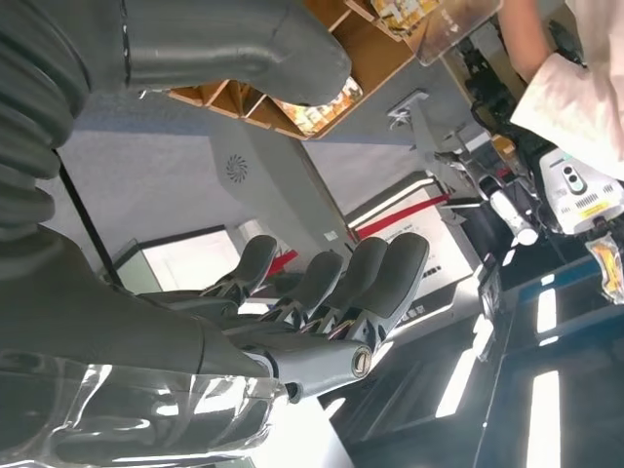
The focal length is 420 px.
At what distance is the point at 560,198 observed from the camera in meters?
1.775

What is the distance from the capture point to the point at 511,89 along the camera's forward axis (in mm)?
1917

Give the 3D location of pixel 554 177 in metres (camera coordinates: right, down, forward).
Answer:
(1.058, -0.245, 1.763)

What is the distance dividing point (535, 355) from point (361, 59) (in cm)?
455.8

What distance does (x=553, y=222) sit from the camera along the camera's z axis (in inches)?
73.49

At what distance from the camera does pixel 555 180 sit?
5.788 ft

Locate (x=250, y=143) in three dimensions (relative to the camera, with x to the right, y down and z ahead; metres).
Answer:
(-0.199, -0.293, 1.385)

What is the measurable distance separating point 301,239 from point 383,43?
1.091m

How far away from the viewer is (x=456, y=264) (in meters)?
7.567

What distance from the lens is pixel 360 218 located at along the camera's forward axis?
7.722 meters

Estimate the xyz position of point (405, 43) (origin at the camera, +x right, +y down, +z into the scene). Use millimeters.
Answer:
(59, -120, 260)

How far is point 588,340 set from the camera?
12.649ft

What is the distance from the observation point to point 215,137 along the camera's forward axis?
4.785ft

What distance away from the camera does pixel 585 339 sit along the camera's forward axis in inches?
151.86
